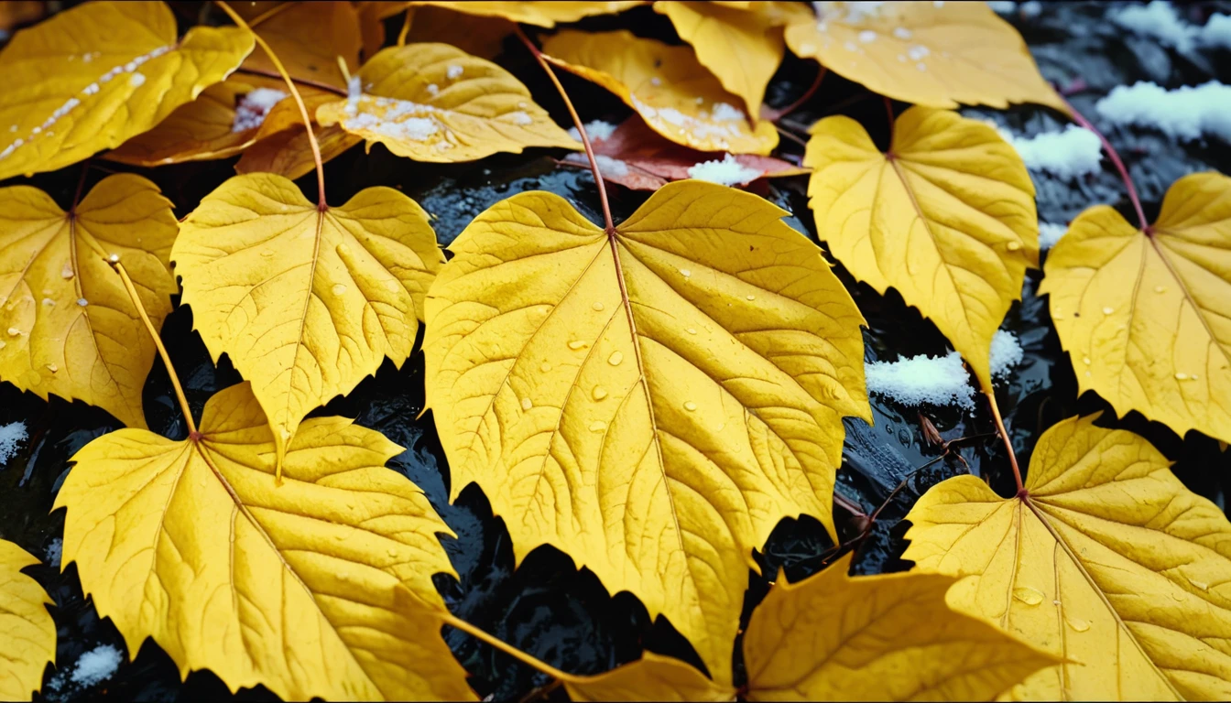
will need to grip the yellow leaf located at (645, 388), how wide is it
I need it in centimetres.
Answer:
7.7 cm
